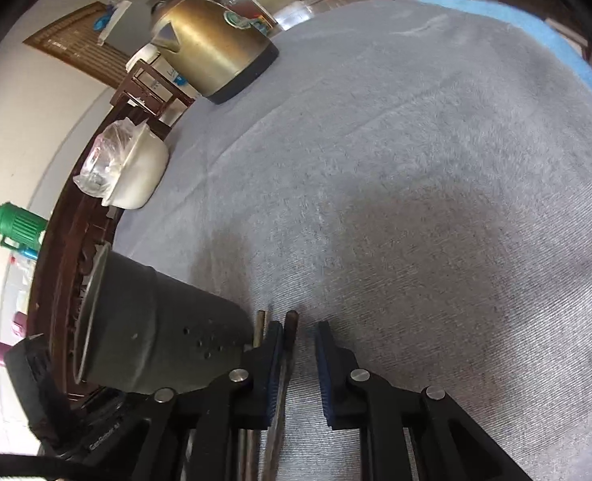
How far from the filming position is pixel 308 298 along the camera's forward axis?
0.137m

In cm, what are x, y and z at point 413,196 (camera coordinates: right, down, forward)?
(6.3, -2.5, 12.2)

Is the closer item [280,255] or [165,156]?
[280,255]

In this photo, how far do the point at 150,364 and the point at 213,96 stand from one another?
40.4cm

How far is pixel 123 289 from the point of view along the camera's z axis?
8.8 cm

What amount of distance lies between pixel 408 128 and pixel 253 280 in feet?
0.480

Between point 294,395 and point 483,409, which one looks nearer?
point 483,409

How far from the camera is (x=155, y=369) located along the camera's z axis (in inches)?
3.60

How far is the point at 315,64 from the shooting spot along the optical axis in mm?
242

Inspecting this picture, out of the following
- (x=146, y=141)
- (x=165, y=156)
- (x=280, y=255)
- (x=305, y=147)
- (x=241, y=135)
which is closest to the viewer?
(x=280, y=255)

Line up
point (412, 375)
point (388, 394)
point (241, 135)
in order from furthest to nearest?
point (241, 135) > point (412, 375) > point (388, 394)

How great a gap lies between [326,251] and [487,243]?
89mm

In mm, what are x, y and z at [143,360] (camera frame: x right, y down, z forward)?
(-70, 53, 87)

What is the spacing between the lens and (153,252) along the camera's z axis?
296 millimetres

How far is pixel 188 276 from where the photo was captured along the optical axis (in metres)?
0.221

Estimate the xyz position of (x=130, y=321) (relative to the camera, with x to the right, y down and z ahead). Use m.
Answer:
(-0.072, 0.033, 0.085)

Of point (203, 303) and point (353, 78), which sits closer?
point (203, 303)

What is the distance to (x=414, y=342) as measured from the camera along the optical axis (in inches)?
3.76

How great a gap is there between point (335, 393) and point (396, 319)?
0.051 meters

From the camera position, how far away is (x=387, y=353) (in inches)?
3.96

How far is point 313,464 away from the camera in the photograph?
9.4 centimetres

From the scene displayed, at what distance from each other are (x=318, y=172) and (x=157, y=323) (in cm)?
13.7

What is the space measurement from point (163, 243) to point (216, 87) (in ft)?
0.845
